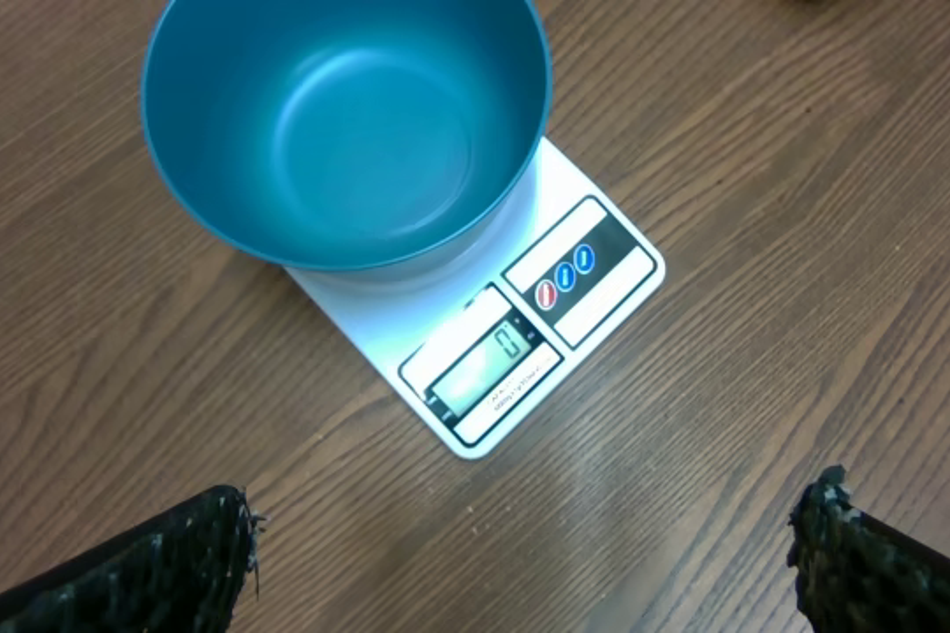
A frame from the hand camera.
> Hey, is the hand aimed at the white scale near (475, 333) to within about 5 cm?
no
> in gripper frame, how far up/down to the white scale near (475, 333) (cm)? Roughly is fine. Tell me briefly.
It's 7 cm down in the gripper's frame.
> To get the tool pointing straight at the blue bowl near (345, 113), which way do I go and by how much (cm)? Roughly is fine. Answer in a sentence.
Pointing the fingers straight at the blue bowl near (345, 113) calls for a shift of 10 cm to the left and 4 cm up.
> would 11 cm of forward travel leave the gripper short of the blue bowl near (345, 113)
yes
